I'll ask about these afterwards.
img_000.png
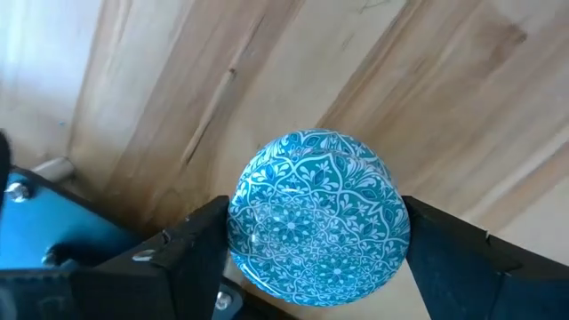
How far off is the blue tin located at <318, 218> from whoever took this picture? Looks like 9.2 centimeters.
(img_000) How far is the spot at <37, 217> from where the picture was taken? Somewhere near 13.8 centimeters.
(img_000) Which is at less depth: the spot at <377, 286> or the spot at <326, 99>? The spot at <377, 286> is nearer the lens.
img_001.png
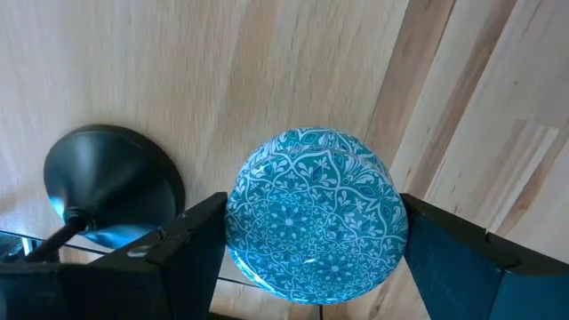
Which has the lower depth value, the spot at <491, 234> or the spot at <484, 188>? The spot at <491, 234>, by the look of it.
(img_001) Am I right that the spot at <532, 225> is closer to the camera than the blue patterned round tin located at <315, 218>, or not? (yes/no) no
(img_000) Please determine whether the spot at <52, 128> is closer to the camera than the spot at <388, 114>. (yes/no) no
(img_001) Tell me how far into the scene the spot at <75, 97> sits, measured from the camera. 13.5 centimeters or so.
